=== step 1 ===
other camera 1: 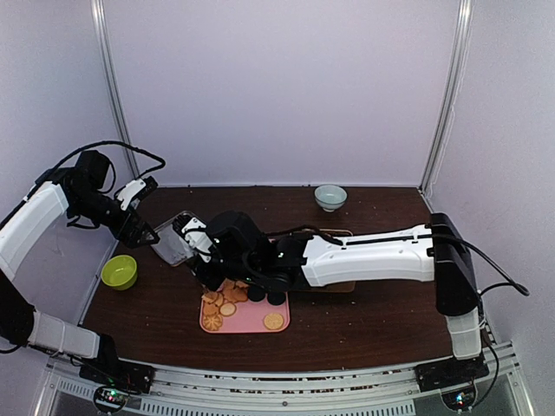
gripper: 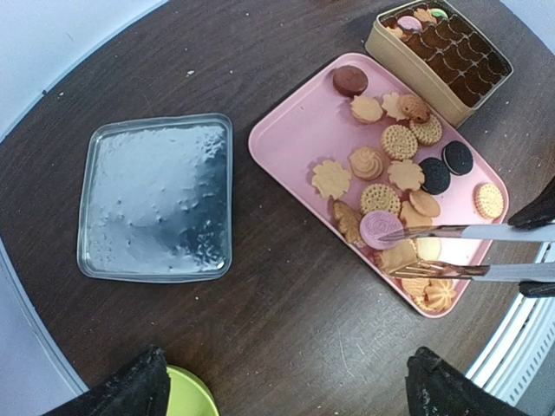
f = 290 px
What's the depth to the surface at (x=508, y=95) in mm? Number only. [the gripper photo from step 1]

379

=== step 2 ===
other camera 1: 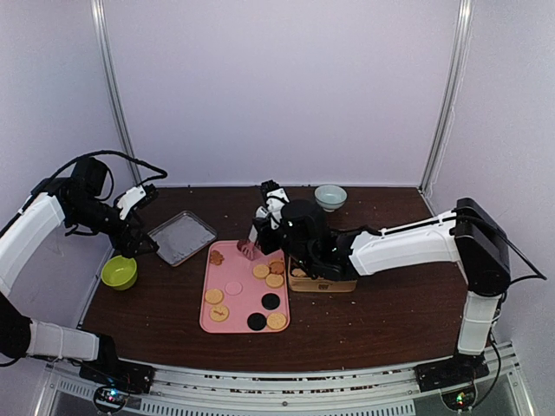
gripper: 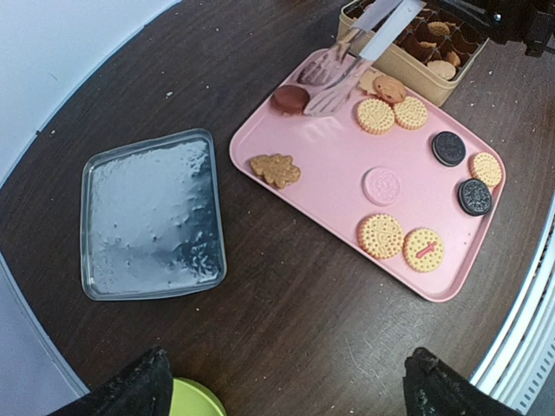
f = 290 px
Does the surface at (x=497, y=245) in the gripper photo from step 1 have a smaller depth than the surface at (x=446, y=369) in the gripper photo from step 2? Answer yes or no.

no

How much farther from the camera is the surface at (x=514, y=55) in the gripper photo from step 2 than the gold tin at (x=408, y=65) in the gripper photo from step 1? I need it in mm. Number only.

54

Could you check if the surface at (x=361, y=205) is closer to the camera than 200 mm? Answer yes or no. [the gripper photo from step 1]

no

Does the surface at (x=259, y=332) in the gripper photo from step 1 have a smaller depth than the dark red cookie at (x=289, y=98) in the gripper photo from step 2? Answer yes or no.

yes

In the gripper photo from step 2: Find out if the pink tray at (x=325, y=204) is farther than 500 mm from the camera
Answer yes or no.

no

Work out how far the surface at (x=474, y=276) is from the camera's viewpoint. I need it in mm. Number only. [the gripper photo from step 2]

288

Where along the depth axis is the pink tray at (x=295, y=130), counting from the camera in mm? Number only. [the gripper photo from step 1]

327

